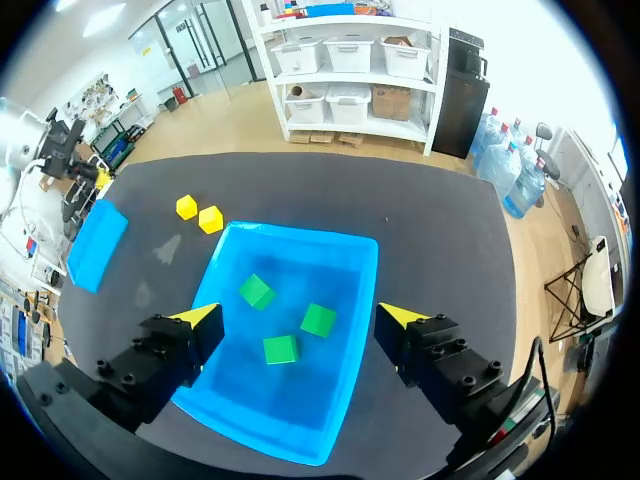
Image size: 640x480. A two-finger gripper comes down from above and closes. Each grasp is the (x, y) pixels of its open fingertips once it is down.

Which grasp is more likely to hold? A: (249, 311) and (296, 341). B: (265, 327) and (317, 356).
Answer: B

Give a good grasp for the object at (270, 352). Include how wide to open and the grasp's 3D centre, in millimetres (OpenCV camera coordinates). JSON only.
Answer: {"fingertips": [[282, 332], [287, 367]], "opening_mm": 44, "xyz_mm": [-27, 134, 216]}

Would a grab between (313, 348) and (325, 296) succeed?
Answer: Yes

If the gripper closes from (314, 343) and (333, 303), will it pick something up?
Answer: Yes

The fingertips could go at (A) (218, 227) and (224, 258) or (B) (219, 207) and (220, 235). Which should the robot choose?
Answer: B

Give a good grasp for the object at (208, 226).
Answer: [[198, 237], [230, 209]]

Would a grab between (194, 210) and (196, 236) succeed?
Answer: No

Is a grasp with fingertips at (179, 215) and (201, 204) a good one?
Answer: Yes

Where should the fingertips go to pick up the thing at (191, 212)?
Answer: [[178, 216], [201, 202]]

